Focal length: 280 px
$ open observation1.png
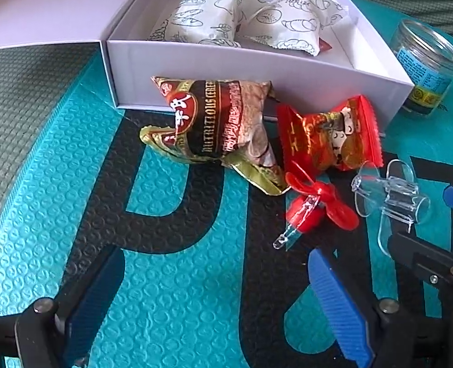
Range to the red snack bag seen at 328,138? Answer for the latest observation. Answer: 6.8 inches
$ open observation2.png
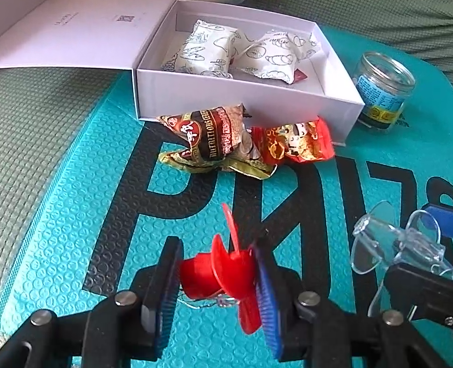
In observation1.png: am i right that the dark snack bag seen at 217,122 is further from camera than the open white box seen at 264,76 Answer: No
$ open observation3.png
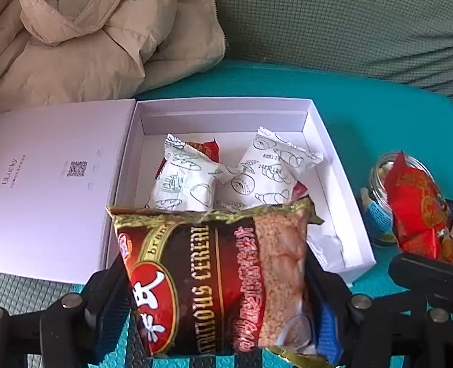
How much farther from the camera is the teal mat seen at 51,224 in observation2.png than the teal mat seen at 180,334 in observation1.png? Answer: 2.5 inches
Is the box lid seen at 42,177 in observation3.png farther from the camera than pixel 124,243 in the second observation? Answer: Yes
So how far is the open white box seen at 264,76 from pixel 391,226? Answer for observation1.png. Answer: 5.2 inches
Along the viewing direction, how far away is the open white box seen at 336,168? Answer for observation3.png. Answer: 10.9 inches
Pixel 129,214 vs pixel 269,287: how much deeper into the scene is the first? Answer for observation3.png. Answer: 0.8 inches
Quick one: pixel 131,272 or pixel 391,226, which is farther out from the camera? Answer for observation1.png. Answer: Pixel 391,226
